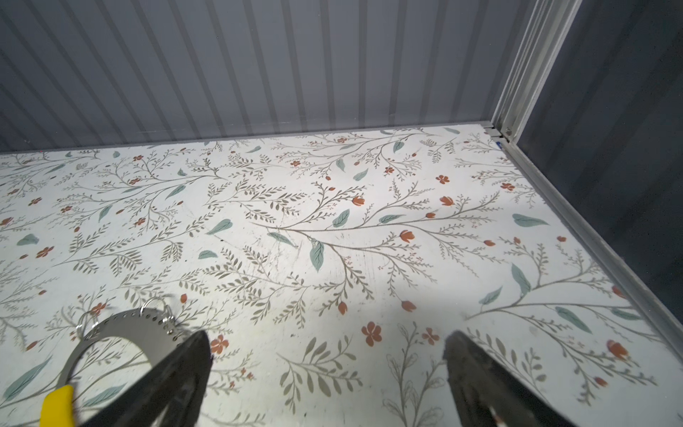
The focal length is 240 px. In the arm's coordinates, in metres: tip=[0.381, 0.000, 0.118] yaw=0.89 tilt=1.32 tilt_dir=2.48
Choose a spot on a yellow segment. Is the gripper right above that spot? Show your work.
Yellow segment: at (60, 397)
Going straight down, the gripper lands at: (337, 409)
Gap right in the picture ≈ -0.209 m
Gap up in the picture ≈ 0.011 m
Picture right, in the arm's axes = (cos(yaw), sin(yaw)) = (cos(0.89), sin(0.89)) = (0.629, 0.777)
Picture up, in the arm's axes = (-sin(yaw), cos(yaw)) = (-0.777, 0.629)
Move = gap right × picture right + gap up × picture up = -0.209 × (0.629, 0.777) + 0.011 × (-0.777, 0.629) = (-0.140, -0.155) m
Goal = tip + move = (0.381, 0.000) + (-0.140, -0.155) = (0.241, -0.155) m
Distance to move = √((-0.140)² + (-0.155)²) = 0.209 m
Lined up (within 0.02 m)? 0.209 ≥ 0.02, so no
